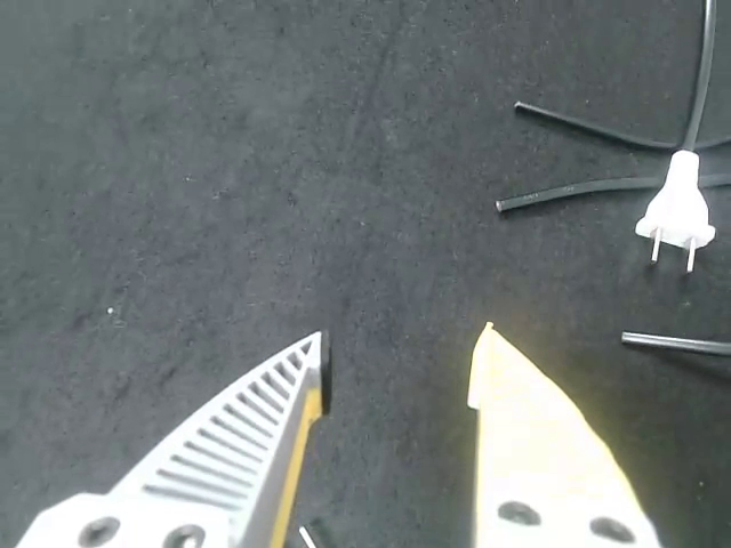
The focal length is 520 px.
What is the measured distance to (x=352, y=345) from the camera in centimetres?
19.3

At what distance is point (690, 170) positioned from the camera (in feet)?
0.664

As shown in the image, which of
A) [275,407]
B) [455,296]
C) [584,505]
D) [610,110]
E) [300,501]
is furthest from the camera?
[610,110]

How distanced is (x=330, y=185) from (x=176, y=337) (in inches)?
3.37

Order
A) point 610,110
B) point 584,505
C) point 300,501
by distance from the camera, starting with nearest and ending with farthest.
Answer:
point 584,505 < point 300,501 < point 610,110

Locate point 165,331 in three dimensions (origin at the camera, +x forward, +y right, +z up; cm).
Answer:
(19.7, -7.1, -2.4)

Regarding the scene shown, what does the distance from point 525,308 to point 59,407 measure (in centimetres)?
17.5

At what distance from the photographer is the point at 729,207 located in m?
0.208

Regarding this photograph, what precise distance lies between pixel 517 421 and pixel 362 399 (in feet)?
0.326

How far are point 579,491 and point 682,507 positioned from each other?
5.14 inches

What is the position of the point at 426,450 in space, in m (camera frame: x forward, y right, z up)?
(0.180, 0.025, -0.063)

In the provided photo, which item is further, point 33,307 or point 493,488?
point 33,307

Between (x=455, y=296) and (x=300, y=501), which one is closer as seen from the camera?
(x=300, y=501)

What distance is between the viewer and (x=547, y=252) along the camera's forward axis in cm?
20.3

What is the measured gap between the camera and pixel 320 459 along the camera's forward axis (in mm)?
180

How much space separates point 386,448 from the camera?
181 mm

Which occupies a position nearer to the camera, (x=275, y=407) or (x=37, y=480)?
(x=275, y=407)

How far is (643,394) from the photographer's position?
185 mm

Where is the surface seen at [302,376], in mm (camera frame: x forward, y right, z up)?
(108, -11, -23)

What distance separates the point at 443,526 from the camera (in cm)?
17.2

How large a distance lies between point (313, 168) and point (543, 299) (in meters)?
0.106

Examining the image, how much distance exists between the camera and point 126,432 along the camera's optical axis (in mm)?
185

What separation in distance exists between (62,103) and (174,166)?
0.209 ft
